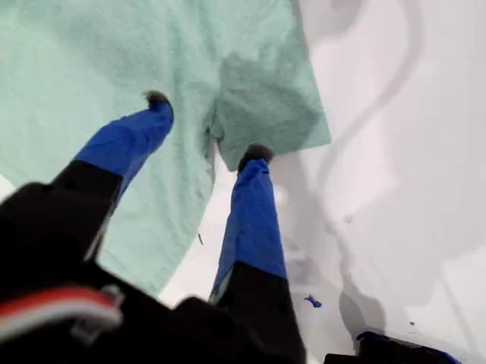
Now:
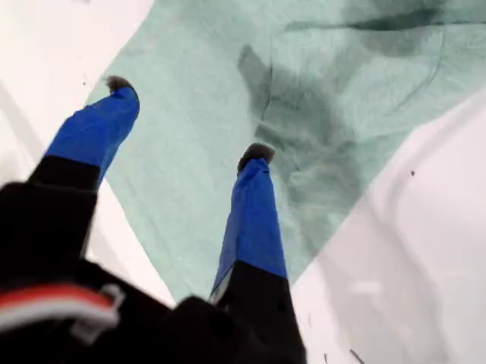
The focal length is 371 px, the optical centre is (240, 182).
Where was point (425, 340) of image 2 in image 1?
[279, 202]
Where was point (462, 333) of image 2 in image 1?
[301, 184]
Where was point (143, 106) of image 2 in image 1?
[11, 96]
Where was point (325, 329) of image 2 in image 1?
[210, 229]
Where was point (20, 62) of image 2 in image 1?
out of view
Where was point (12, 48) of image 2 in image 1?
out of view
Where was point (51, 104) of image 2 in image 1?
out of view
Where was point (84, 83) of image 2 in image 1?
out of view
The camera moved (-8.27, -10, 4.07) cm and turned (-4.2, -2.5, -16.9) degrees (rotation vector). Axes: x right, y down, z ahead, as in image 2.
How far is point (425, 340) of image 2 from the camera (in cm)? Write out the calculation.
Same point in image 1: (279, 202)
Lens distortion: small
Corrected for the turn = (279, 202) rotated by (4.2, 2.5, 16.9) degrees = (292, 188)
Shift in y = 188 - 340 = -152 px
Pixels from centre = 188 - 182 = 6 px
Depth = (focal length * move down - pixels from centre * move ahead) / shift = (371 * (-10) - 6 * 4.07) / (-152) = (-3710 - 24.42) / (-152) = -3734.42 / (-152) = 24.6 cm
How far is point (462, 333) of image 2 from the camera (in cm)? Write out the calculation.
Same point in image 1: (301, 184)
Lens distortion: small
Corrected for the turn = (301, 184) rotated by (4.2, 2.5, 16.9) degrees = (318, 177)
Shift in y = 177 - 333 = -156 px
Pixels from centre = 177 - 182 = -5 px
Depth = (focal length * move down - pixels from centre * move ahead) / shift = (371 * (-10) - (-5) * 4.07) / (-156) = (-3710 - (-20.35)) / (-156) = -3689.65 / (-156) = 23.7 cm
